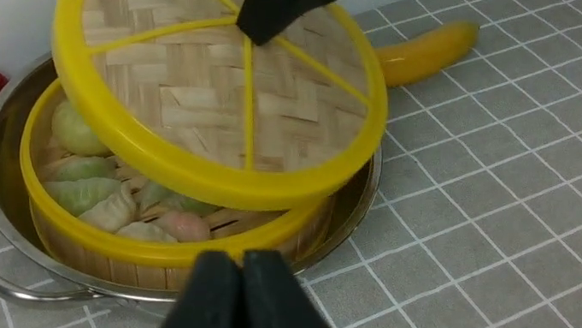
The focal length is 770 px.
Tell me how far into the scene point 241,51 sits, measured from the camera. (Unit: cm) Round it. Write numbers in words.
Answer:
forty-four centimetres
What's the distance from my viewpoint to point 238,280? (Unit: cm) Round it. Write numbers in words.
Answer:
ten centimetres
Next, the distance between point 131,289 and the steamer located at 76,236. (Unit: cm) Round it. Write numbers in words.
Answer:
four centimetres
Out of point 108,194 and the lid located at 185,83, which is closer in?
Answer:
the lid located at 185,83
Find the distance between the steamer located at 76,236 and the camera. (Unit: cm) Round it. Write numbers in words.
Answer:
forty-five centimetres
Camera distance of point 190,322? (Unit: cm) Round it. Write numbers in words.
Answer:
nine centimetres
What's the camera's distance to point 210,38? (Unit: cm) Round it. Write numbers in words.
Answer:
forty-three centimetres
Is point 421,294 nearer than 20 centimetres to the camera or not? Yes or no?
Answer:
no
